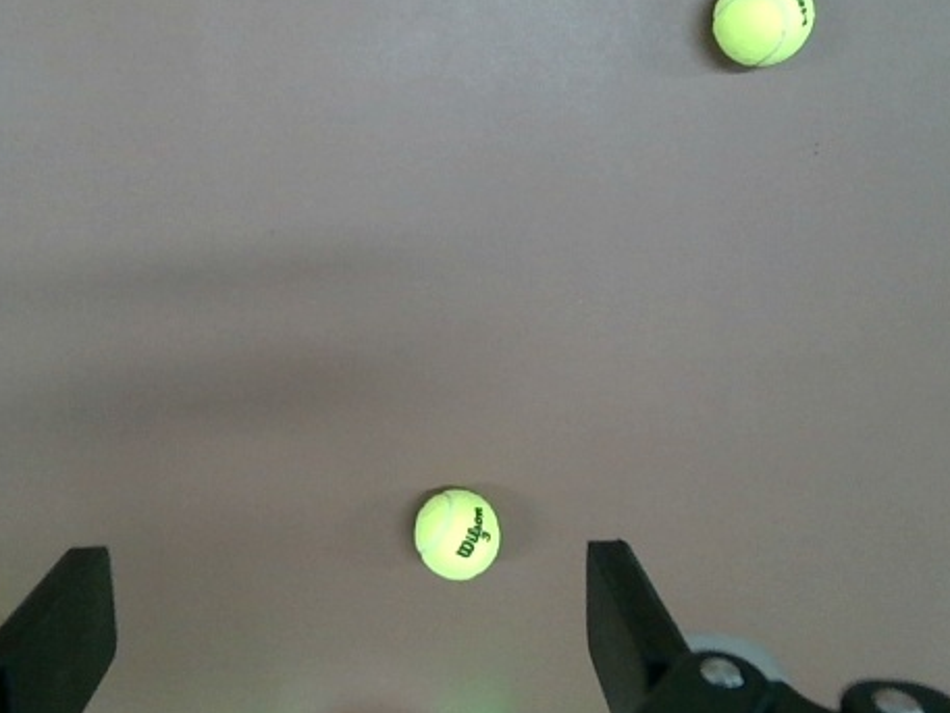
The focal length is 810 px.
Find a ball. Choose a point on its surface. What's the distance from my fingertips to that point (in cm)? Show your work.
Where the fingertips would meet: at (350, 553), depth: about 16.4 cm
Ball: at (454, 533), depth: about 62.0 cm
Ahead = object depth - fingertip depth = 62.0 - 16.4 = 45.6 cm
Right of the fingertips: about 5.0 cm
Down from the fingertips: about 15.0 cm
Straight-line distance = sqrt(ahead^2 + right^2 + down^2) = sqrt(45.6^2 + 5.0^2 + 15.0^2) = 48.3 cm
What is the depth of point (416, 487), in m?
0.675
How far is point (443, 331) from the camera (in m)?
0.652
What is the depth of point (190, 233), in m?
0.638
